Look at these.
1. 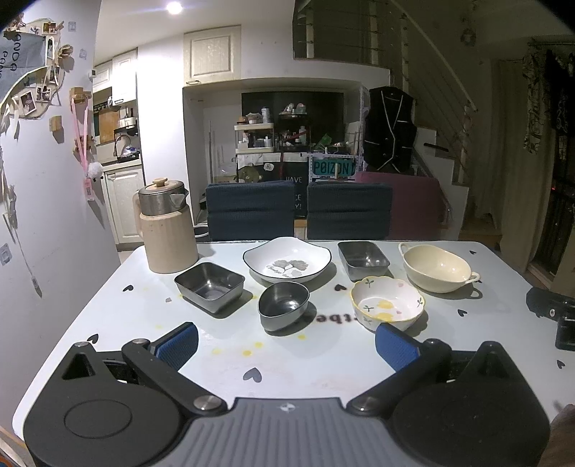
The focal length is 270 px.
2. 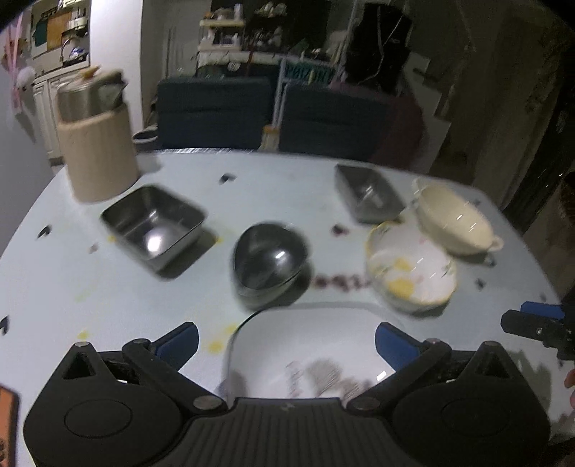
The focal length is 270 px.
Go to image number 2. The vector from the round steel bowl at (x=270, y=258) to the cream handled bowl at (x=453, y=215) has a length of 41cm.
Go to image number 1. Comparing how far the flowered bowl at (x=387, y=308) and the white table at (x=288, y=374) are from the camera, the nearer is the white table.
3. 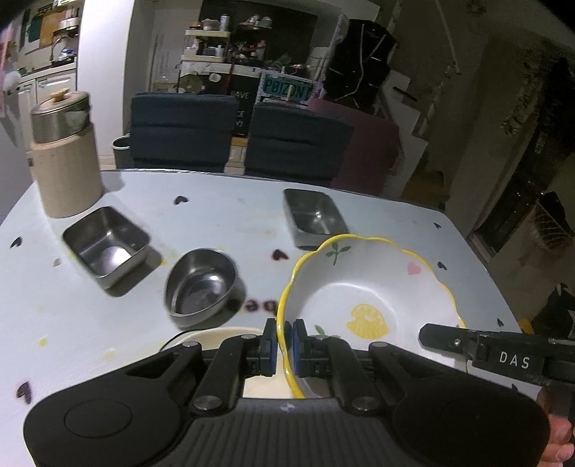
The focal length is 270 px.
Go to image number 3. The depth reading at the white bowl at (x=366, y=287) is 21cm.
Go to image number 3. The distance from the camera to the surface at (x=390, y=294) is 21cm.
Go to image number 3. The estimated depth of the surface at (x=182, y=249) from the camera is 41cm.
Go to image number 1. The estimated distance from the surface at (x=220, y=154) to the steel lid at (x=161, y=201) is 217cm.
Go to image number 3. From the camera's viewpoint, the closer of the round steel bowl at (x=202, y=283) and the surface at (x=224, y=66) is the round steel bowl at (x=202, y=283).
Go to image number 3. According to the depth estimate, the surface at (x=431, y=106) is 180cm from the camera.
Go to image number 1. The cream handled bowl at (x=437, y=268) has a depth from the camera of 57cm.
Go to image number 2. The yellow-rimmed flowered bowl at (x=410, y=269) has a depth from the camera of 39cm.
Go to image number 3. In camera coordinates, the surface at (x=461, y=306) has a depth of 48cm.
